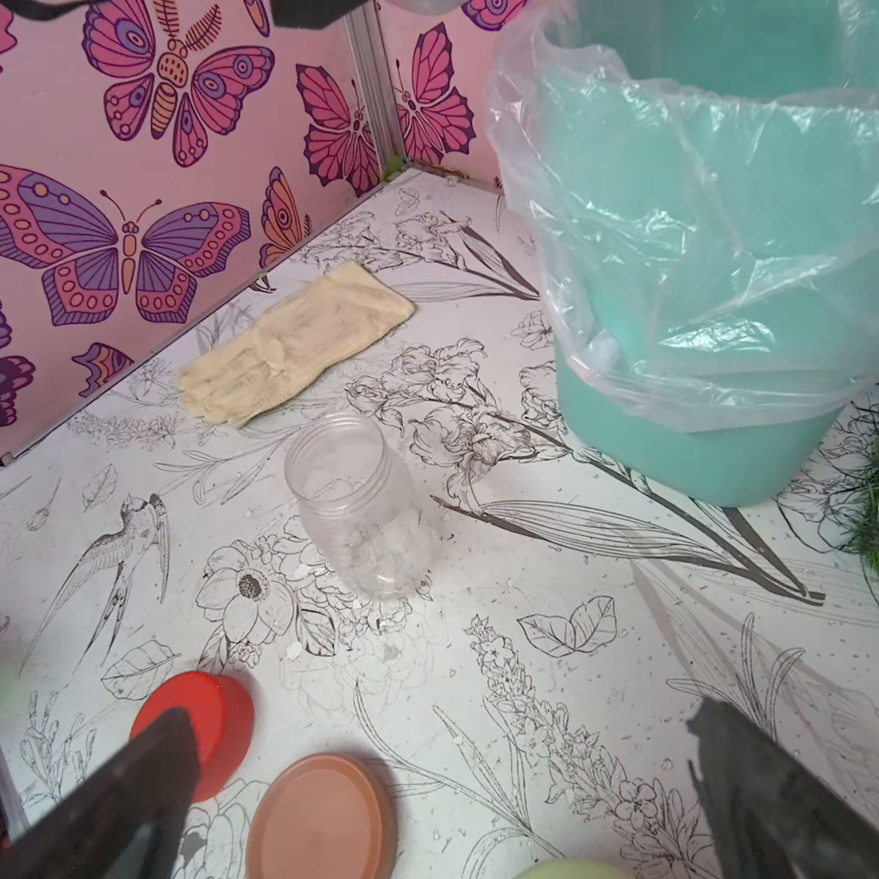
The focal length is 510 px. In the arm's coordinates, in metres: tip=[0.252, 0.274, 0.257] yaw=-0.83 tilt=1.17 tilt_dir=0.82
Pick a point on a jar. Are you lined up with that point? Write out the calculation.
Jar: at (347, 478)
Going straight down, the gripper lands at: (524, 849)
Offset right in the picture ~ -0.080 m
Offset up in the picture ~ 0.152 m
Picture right, in the arm's axes = (cos(yaw), sin(yaw)) = (cos(-0.83), sin(-0.83)) = (0.675, -0.738)
Picture up, in the arm's axes = (-sin(yaw), cos(yaw)) = (0.738, 0.675)
Move = offset right * picture right + offset up * picture up = -0.080 * (0.675, -0.738) + 0.152 * (0.738, 0.675) = (0.058, 0.162) m
Target = tip + move = (0.252, 0.274) + (0.058, 0.162) = (0.310, 0.436) m
Length of the move = sqrt(0.058**2 + 0.162**2) = 0.172 m
Lined up (within 0.02 m)? 0.172 >= 0.02, so no
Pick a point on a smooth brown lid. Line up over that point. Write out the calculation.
Smooth brown lid: at (322, 830)
Going straight down, the gripper lands at: (524, 849)
Offset right in the picture ~ -0.111 m
Offset up in the picture ~ 0.006 m
Picture right, in the arm's axes = (cos(yaw), sin(yaw)) = (cos(-0.83), sin(-0.83)) = (0.675, -0.738)
Picture up, in the arm's axes = (-sin(yaw), cos(yaw)) = (0.738, 0.675)
Move = offset right * picture right + offset up * picture up = -0.111 * (0.675, -0.738) + 0.006 * (0.738, 0.675) = (-0.070, 0.086) m
Target = tip + move = (0.252, 0.274) + (-0.070, 0.086) = (0.182, 0.360) m
Length of the move = sqrt((-0.070)**2 + 0.086**2) = 0.111 m
Lined up to begin with (within 0.02 m)? 0.111 >= 0.02, so no
